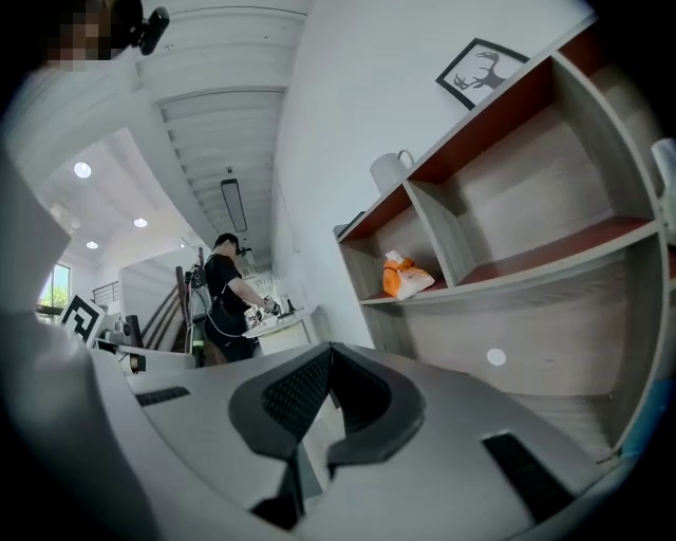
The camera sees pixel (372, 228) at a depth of 1.6 ft.
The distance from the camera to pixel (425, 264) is 1.3 ft.
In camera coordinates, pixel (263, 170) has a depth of 6.1 ft.
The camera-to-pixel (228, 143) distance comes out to 4.2 ft.
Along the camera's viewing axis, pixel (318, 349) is 0.3 ft out.
